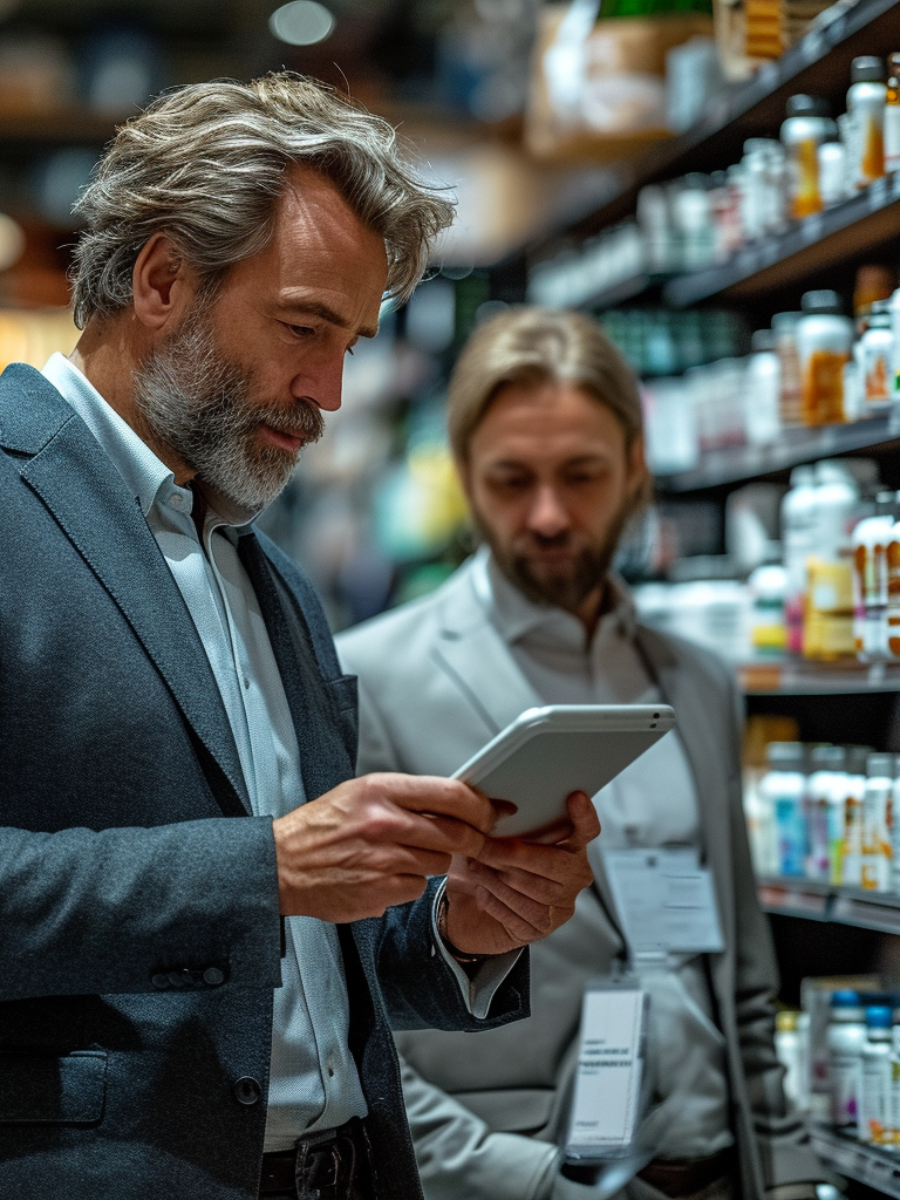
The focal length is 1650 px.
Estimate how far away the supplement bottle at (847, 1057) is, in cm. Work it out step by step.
Opposite edges: (845, 989), (845, 1126)
Actual size ≈ 22.4 cm
Apparent size = 1126 - 989 = 137 px
Depth = focal length * actual size / apparent size = 1650 * 22.4 / 137 = 269.8 cm
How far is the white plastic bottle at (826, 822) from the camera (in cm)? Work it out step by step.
Opposite edges: (827, 745), (820, 880)
Actual size ≈ 23.5 cm
Apparent size = sqrt((827 - 820)^2 + (880 - 745)^2) = 135 px
Depth = focal length * actual size / apparent size = 1650 * 23.5 / 135 = 287.2 cm
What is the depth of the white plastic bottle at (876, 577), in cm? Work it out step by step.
Opposite edges: (878, 494), (875, 662)
Actual size ≈ 26.7 cm
Apparent size = sqrt((878 - 875)^2 + (662 - 494)^2) = 168 px
Depth = focal length * actual size / apparent size = 1650 * 26.7 / 168 = 262.2 cm
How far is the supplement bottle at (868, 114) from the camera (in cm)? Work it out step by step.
Opposite edges: (866, 56), (864, 187)
Actual size ≈ 21.0 cm
Apparent size = sqrt((866 - 864)^2 + (187 - 56)^2) = 131 px
Depth = focal length * actual size / apparent size = 1650 * 21.0 / 131 = 264.5 cm
